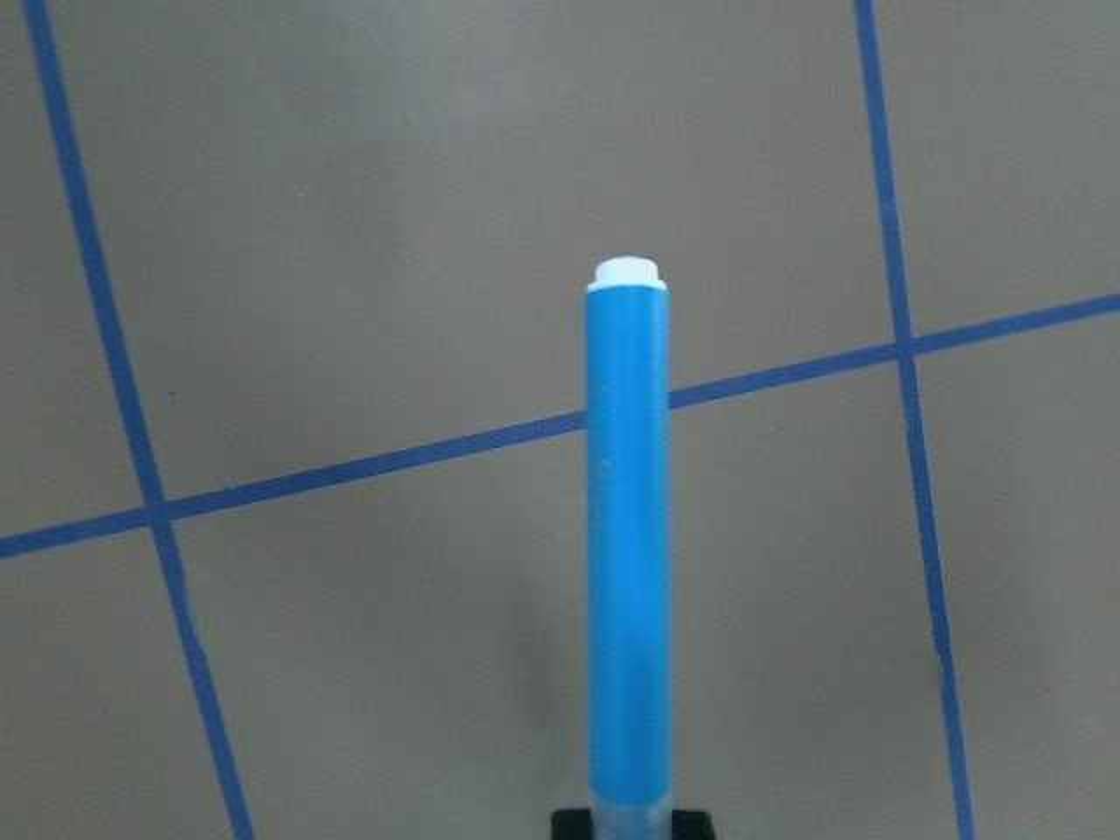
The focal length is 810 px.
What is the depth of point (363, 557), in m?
0.42
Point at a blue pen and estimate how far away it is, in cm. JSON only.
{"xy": [627, 296], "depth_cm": 14.1}
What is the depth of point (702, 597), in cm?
44.7
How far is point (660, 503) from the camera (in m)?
0.14
